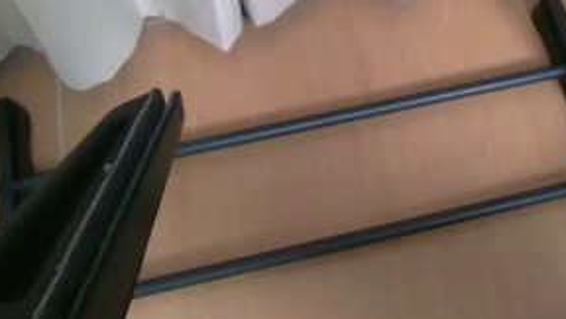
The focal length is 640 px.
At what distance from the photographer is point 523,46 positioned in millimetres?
876

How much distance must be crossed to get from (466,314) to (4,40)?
26.43 inches

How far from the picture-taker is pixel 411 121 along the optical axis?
2.782 ft

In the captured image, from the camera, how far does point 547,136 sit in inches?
32.28

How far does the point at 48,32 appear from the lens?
762 mm

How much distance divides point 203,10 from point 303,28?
0.176 meters

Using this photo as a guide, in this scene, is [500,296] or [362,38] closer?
[500,296]

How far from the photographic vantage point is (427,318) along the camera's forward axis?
747mm

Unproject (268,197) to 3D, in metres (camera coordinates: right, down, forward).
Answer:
(-0.015, 0.047, 0.824)

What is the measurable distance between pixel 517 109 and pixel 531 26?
0.456 ft

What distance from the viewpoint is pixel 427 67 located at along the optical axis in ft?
2.879

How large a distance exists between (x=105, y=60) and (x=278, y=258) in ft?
1.117

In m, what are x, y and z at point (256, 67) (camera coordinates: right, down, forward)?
(-0.033, -0.128, 0.901)

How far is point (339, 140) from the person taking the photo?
0.847 metres

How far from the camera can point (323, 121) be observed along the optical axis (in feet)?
2.770

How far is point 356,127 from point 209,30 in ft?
0.748

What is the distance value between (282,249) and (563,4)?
52.2 cm

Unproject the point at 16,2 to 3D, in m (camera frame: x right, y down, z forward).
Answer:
(-0.280, -0.168, 0.715)

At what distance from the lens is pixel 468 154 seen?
32.36 inches
